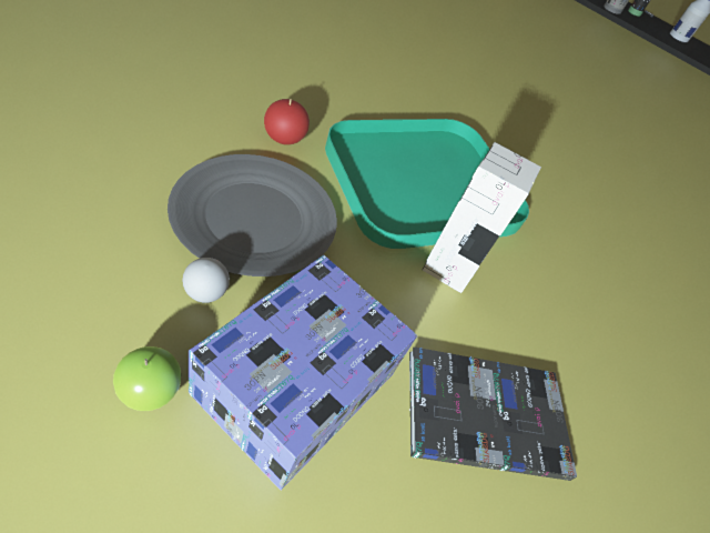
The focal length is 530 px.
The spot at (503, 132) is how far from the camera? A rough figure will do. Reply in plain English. 111 centimeters.
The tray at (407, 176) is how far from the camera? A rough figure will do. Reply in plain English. 93 centimeters.
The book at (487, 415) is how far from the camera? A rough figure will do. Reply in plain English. 66 centimeters.
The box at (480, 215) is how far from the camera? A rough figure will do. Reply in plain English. 69 centimeters.
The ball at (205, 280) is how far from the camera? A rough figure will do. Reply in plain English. 64 centimeters.
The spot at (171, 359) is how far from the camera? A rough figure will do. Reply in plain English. 57 centimeters.
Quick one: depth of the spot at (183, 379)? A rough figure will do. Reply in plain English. 61 centimeters, roughly.
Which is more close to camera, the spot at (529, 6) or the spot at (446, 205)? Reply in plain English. The spot at (446, 205) is in front.
